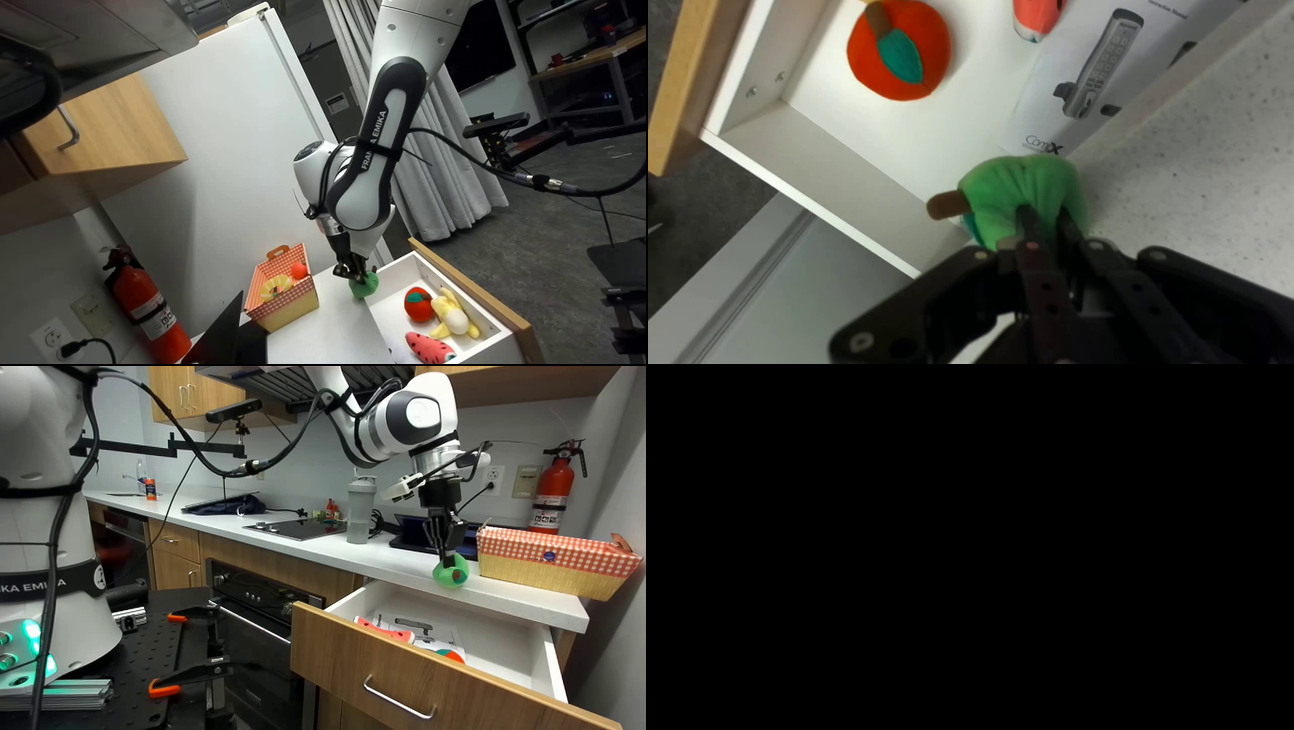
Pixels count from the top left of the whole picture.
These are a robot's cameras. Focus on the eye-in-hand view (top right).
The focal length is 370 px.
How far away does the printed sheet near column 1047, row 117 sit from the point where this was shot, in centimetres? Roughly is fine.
35 centimetres.

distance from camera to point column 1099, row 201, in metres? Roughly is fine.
0.21 metres.

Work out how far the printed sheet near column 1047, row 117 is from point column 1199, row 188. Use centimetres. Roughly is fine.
17 centimetres.

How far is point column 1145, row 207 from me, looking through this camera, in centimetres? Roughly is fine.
21 centimetres.

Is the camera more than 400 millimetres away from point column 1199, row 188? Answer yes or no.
No.

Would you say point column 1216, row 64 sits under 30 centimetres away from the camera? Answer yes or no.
Yes.

